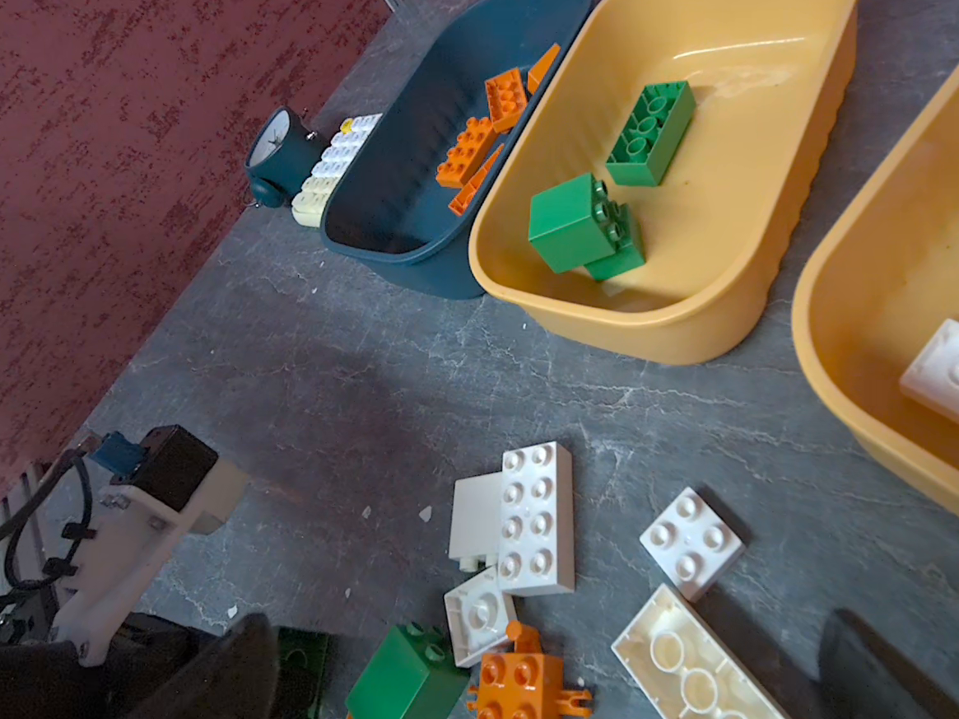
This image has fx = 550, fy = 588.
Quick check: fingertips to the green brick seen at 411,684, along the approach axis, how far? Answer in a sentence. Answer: Depth-wise, along the approach, the green brick seen at 411,684 lies in front of the fingers by 9.1 centimetres.
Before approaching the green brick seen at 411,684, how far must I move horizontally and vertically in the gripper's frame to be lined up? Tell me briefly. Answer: You'd move 5.6 centimetres to the left and 14.9 centimetres down.
